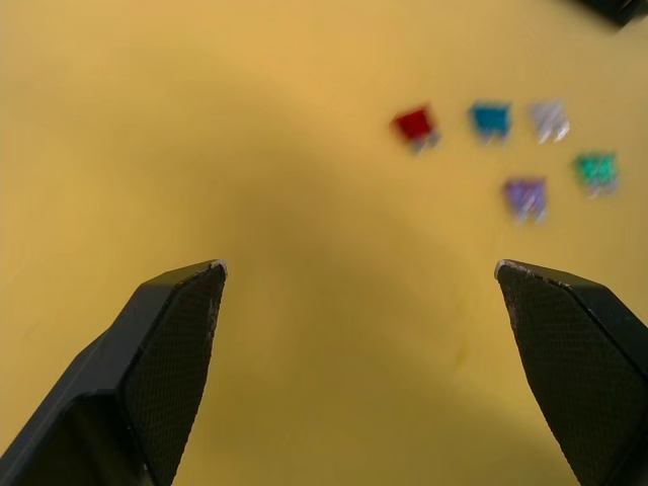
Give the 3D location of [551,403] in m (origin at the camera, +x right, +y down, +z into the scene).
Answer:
(0.047, 0.033, 0.080)

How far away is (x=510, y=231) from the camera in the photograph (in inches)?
6.22

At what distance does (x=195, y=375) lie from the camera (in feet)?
0.266

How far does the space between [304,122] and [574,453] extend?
0.453 ft

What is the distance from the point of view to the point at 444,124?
17.4 centimetres

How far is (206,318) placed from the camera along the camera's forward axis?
0.287 ft

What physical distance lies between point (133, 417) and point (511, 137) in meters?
0.178

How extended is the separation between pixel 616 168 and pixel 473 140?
0.068 metres

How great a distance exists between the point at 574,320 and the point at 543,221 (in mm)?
103

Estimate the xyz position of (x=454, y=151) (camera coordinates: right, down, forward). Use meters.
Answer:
(0.056, -0.038, 0.170)

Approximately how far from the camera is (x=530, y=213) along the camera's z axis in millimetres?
163

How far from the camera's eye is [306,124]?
0.536 ft

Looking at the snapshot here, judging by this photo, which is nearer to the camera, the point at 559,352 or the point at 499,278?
the point at 559,352

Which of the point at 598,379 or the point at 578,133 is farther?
the point at 578,133

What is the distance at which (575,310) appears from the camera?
0.072 m

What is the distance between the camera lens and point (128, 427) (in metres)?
0.057

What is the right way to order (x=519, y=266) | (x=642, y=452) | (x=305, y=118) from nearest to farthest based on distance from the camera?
(x=642, y=452), (x=519, y=266), (x=305, y=118)

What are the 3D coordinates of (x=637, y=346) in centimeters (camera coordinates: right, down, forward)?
(4.9, 1.7, 6.2)

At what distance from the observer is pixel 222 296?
0.102m

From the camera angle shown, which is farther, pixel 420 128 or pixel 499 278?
pixel 420 128

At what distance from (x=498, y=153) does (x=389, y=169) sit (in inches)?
2.03

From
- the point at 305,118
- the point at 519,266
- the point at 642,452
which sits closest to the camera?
the point at 642,452

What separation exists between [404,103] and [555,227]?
8.2 cm
